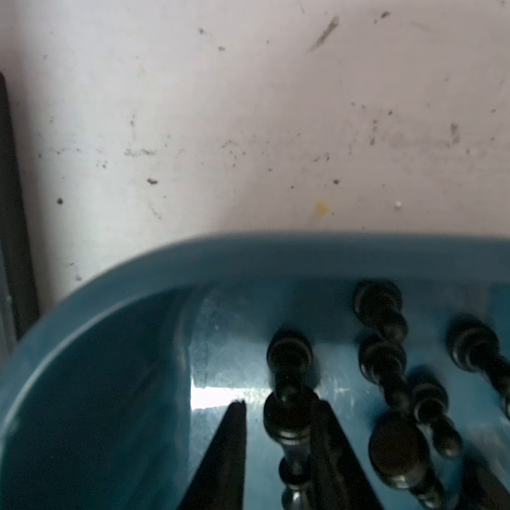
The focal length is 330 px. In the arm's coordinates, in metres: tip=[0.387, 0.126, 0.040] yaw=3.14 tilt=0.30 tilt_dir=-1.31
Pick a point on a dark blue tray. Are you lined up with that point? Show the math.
Dark blue tray: pixel (378, 249)
Spot straight below the gripper: (275, 397)
Offset right in the picture ≈ 0.018 m
Offset up in the picture ≈ 0.056 m
Picture right, in the arm's axes = (cos(yaw), sin(yaw)) = (cos(3.14), sin(3.14)) = (-1.000, 0.002)
Picture up, in the arm's axes = (-sin(yaw), cos(yaw)) = (-0.002, -1.000)
Move = offset right * picture right + offset up * picture up = 0.018 * (-1.000, 0.002) + 0.056 * (-0.002, -1.000) = (-0.018, -0.056) m
Goal = tip + move = (0.387, 0.126) + (-0.018, -0.056) = (0.369, 0.070) m
Distance to move = sqrt((-0.018)^2 + (-0.056)^2) = 0.059 m
Lined up (within 0.02 m)? 0.059 >= 0.02, so no
